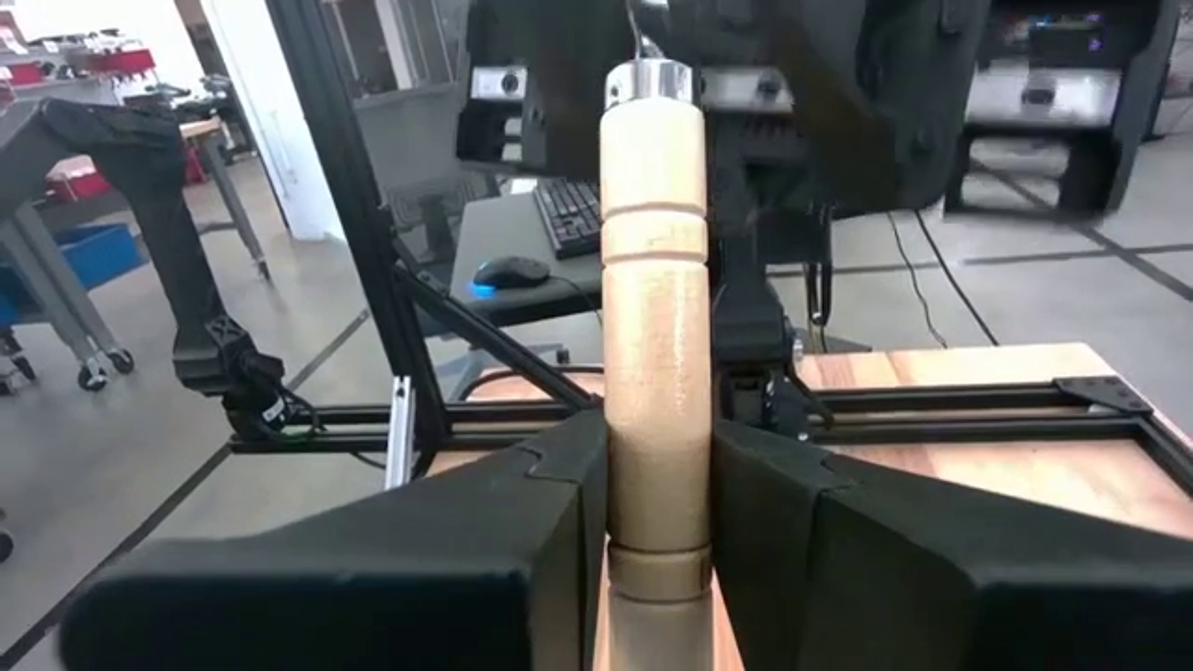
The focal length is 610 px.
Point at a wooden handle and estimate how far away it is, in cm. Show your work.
Position in the image: (657, 513)
Opposite edges: (605, 367), (711, 365)
Size in the image = sqrt((711 - 605)**2 + (367 - 365)**2) = 106 px
Physical size ~ 1.7 cm
Depth = focal length * physical size / size in the image = 610 * 1.7 / 106 = 9.8 cm
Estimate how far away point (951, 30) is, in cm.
12.4
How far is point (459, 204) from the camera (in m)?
2.15
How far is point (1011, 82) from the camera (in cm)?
13.6
